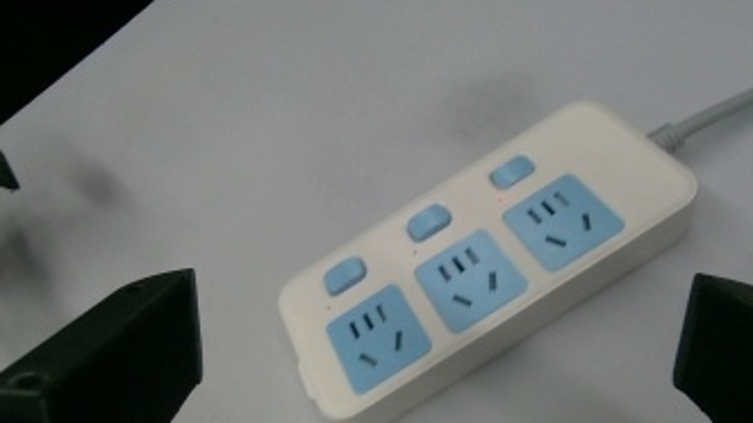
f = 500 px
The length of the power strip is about 16.6cm.
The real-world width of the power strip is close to 7.2cm.
